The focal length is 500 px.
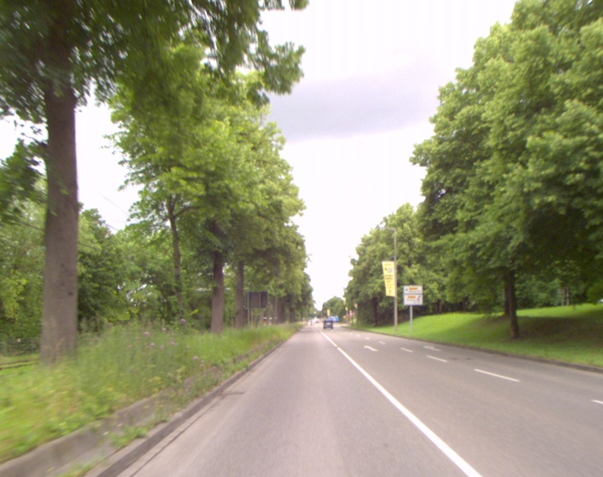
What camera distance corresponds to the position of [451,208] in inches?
1031

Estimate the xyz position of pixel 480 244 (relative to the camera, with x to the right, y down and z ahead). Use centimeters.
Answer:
(821, 37, 2317)

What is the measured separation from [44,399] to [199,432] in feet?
8.06

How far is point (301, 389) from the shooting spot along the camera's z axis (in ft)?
38.5

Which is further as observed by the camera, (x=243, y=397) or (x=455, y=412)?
(x=243, y=397)

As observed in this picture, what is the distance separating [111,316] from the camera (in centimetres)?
5216

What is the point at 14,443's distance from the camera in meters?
4.56

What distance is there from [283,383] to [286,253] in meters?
19.9

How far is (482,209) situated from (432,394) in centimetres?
1649

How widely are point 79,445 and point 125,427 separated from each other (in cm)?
136

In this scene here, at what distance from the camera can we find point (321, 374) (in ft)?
47.4

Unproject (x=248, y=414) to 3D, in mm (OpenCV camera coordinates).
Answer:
(-964, 3215, 8801)

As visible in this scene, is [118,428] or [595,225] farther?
[595,225]

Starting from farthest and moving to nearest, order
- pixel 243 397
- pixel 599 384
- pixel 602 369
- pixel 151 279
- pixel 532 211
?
1. pixel 151 279
2. pixel 532 211
3. pixel 602 369
4. pixel 599 384
5. pixel 243 397

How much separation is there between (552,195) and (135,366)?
1319 cm

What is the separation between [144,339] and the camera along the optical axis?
9383 mm

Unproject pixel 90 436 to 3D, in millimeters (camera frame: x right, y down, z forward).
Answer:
(-2376, 2221, 5373)

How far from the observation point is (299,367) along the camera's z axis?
1704cm

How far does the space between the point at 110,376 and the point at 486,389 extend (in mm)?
7784

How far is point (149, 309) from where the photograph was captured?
5768 centimetres

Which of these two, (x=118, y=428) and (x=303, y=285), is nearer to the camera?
(x=118, y=428)

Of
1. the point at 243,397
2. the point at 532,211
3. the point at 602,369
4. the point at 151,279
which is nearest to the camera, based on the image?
the point at 243,397

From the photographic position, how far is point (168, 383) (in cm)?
855
